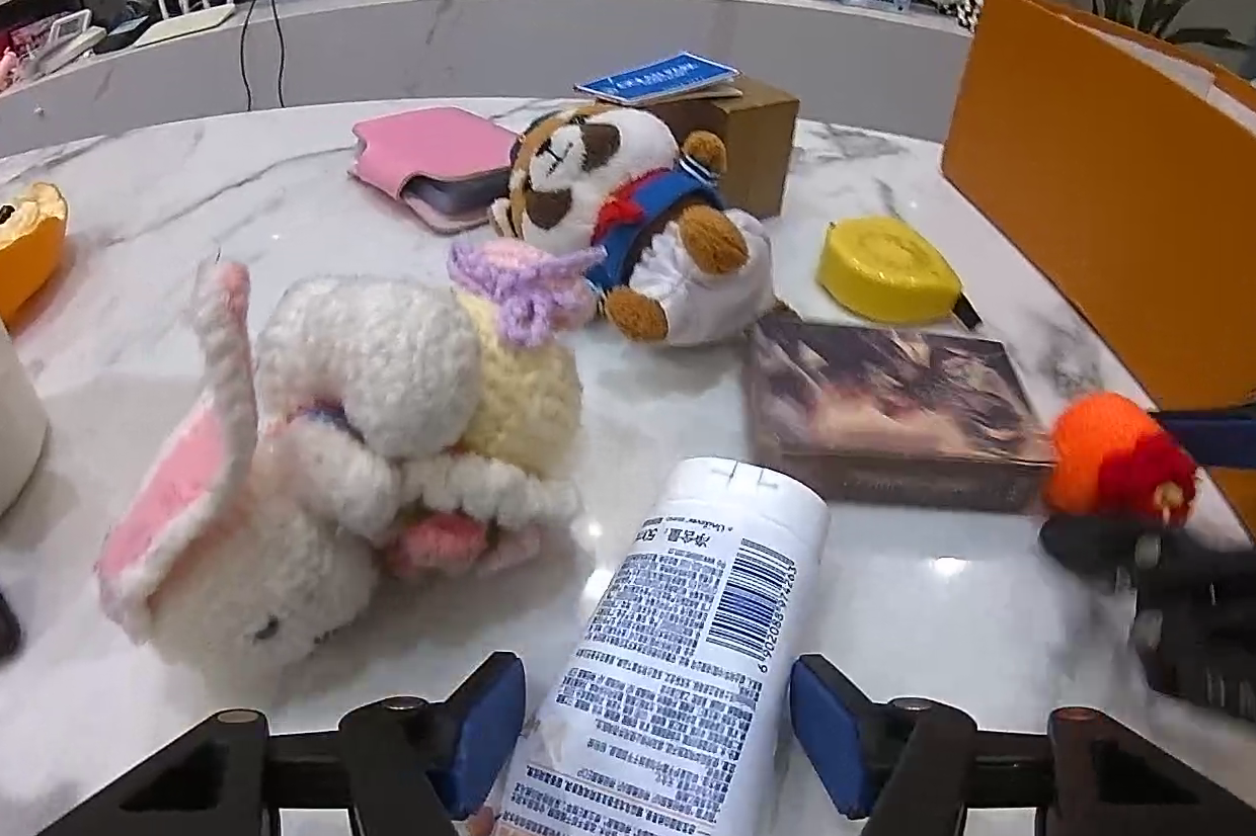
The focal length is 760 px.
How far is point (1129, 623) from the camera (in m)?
0.188
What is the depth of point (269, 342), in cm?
13.7
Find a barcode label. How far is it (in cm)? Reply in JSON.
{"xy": [748, 621], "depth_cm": 14.4}
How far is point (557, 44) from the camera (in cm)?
113.0
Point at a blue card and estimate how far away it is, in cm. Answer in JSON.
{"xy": [680, 74], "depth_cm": 26.9}
